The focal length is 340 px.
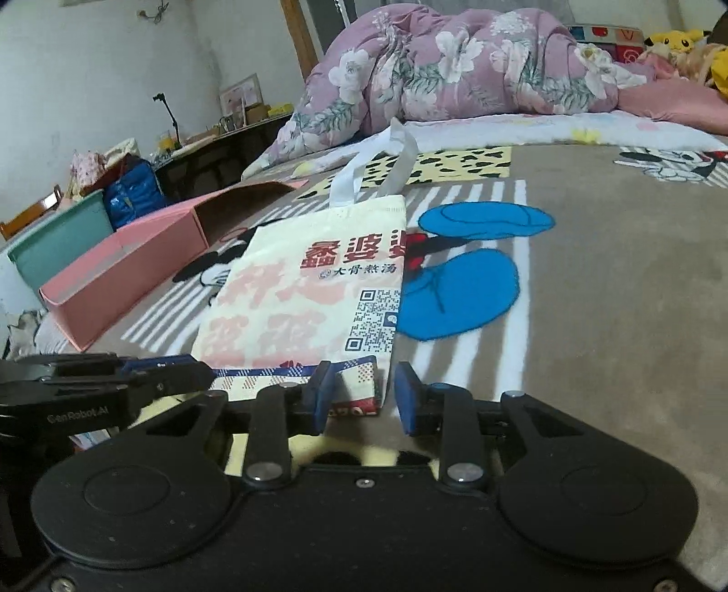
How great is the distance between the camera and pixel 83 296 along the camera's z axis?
27.6 cm

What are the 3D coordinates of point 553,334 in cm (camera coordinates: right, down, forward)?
(9.1, 2.0, 14.5)

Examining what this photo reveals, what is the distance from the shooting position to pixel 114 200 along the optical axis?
1.13 m

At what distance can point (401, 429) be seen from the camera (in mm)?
132

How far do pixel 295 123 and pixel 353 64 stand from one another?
0.30 m

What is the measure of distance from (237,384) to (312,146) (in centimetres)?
104.6

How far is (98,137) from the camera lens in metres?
1.31

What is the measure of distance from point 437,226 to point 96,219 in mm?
1437

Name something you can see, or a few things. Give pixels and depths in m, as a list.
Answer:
- long pink cardboard box [136,269]: 0.334 m

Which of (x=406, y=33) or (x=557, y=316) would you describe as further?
(x=406, y=33)

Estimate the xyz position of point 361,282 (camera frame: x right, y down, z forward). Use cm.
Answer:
(-0.3, -0.8, 22.1)

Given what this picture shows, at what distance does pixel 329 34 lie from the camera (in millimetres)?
1627

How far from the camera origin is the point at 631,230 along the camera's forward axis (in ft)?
0.62

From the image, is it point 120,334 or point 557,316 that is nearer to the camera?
point 557,316

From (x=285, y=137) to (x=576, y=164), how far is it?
100.9cm

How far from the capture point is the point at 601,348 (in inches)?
4.99

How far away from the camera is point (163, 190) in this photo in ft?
4.43

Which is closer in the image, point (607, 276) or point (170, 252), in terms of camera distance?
point (607, 276)
